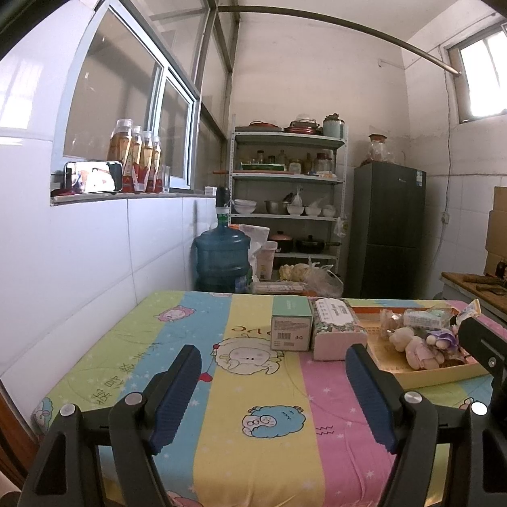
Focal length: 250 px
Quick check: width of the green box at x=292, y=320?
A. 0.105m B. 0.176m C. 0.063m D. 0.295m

C

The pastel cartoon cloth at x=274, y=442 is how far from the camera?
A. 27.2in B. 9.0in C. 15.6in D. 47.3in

B

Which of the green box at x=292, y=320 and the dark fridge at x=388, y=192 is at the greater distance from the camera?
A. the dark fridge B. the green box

A

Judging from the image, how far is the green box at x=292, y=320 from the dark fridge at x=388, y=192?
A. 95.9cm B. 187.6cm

B

